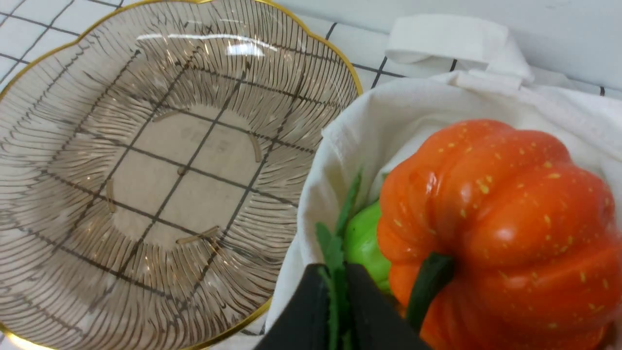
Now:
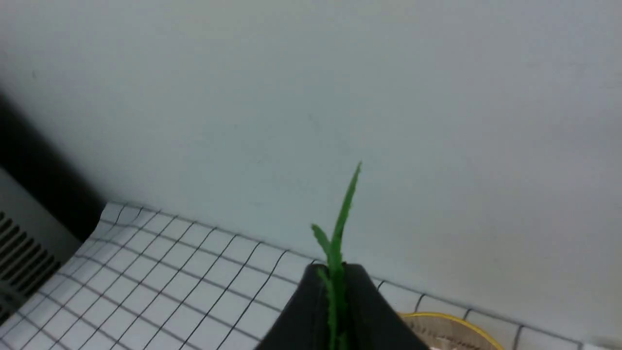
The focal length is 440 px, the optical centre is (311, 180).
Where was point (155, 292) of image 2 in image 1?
out of view
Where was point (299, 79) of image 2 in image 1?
out of view
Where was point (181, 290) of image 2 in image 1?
out of view
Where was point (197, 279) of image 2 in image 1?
out of view
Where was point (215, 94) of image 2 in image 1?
out of view
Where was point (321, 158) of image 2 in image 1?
out of view
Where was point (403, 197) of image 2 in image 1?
out of view
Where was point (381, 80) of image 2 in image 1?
out of view
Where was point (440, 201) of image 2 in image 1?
out of view
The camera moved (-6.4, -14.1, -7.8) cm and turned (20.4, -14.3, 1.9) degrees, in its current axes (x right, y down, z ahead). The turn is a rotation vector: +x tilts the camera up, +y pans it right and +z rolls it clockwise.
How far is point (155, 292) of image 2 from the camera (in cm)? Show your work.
Match in image 1: out of view, so can't triangulate
Depth ≈ 60.0 cm
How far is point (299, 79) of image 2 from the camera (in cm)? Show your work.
Match in image 1: out of view, so can't triangulate
Depth ≈ 35.2 cm
